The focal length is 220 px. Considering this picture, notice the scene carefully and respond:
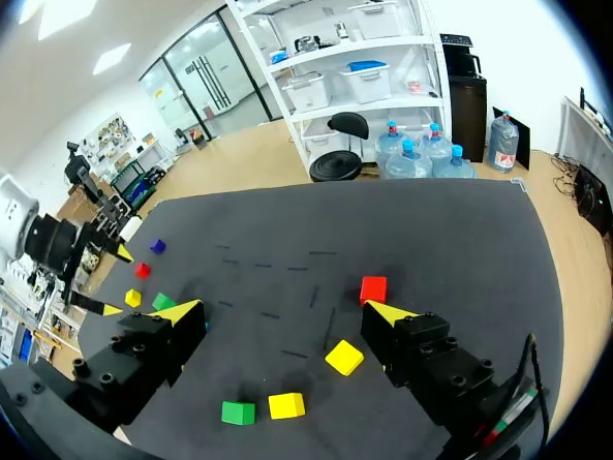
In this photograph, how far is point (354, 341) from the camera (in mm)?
237

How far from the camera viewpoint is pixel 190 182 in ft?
9.04

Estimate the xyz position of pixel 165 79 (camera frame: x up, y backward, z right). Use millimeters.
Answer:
(2904, -2765, -2618)

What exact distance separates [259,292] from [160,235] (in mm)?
459

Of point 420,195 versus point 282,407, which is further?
point 420,195

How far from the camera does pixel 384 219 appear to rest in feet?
1.14

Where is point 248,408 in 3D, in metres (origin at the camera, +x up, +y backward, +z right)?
(-0.220, -0.193, -0.066)

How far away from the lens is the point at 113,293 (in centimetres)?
46.9

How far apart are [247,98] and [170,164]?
88.16 inches

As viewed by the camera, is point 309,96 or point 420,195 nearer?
point 420,195

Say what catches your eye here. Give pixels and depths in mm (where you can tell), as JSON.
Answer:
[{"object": "green cube", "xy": [238, 412]}, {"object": "red cube", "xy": [373, 288], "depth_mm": 246}]

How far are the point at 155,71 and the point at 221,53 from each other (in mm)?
1611

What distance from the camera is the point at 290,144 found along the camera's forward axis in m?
2.43

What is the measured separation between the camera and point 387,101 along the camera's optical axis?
1.10 meters

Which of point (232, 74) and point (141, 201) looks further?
point (141, 201)

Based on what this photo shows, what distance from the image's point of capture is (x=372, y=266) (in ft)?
0.98

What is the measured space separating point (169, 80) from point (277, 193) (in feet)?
14.38

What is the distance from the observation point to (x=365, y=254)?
31.7cm
